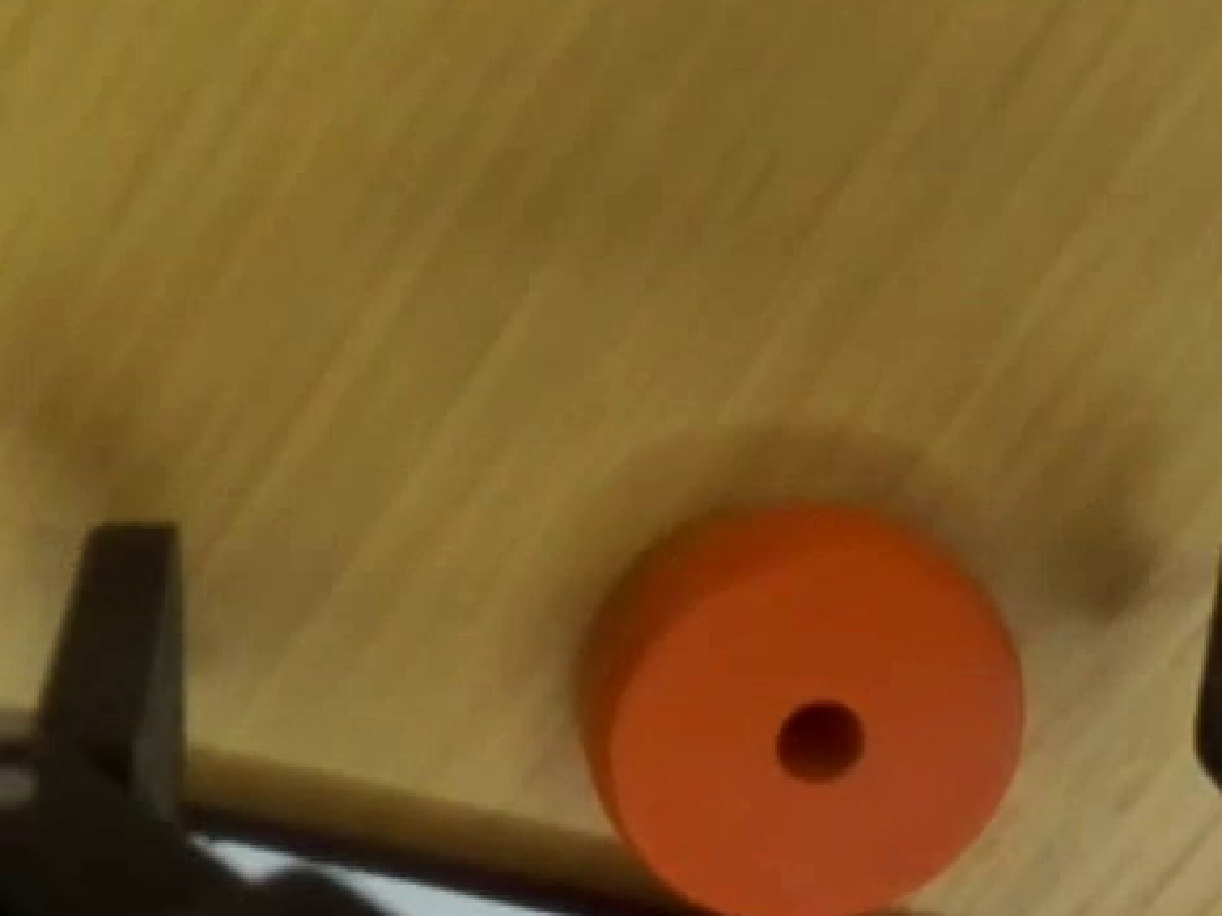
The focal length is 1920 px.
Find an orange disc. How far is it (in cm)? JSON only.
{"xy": [804, 663], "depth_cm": 15.8}
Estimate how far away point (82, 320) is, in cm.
15.5
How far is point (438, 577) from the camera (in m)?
0.17
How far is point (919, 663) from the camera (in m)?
0.16
